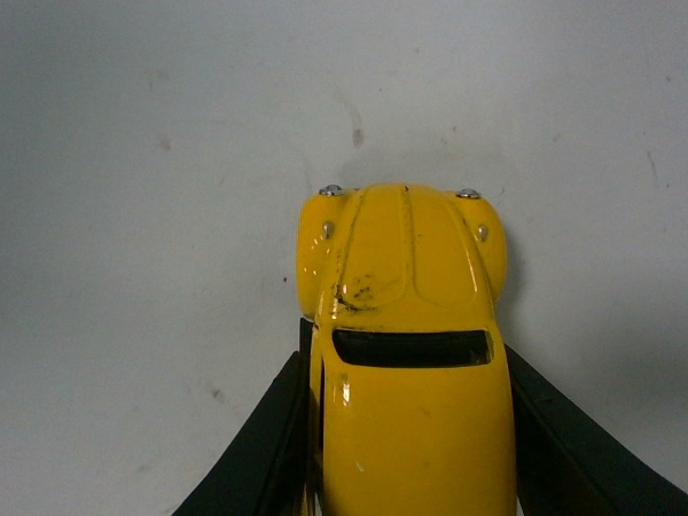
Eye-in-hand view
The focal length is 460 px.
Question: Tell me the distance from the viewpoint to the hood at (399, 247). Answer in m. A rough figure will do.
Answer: 0.09 meters

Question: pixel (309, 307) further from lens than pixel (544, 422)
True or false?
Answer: True

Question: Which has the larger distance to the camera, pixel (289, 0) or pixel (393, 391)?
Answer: Pixel (289, 0)

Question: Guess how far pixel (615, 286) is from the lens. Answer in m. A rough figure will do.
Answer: 0.12 meters

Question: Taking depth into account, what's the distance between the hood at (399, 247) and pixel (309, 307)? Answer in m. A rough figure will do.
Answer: 0.02 meters

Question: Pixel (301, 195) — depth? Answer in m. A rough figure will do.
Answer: 0.12 meters

